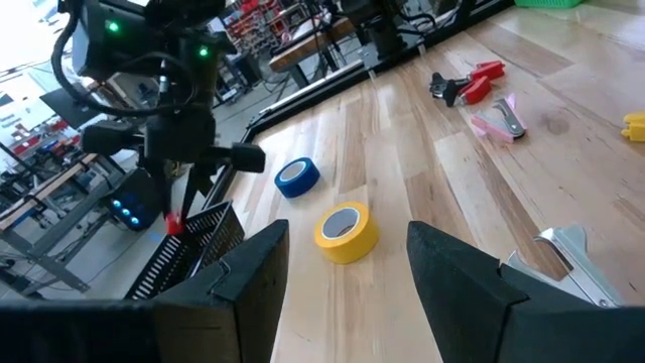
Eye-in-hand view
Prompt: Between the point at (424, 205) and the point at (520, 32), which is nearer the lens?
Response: Closer: the point at (424, 205)

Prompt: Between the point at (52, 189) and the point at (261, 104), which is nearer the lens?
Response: Closer: the point at (52, 189)

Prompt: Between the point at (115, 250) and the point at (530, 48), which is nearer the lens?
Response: Closer: the point at (530, 48)

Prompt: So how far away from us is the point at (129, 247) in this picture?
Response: I'd say 318 centimeters.

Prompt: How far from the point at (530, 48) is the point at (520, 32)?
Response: Around 8 centimeters.

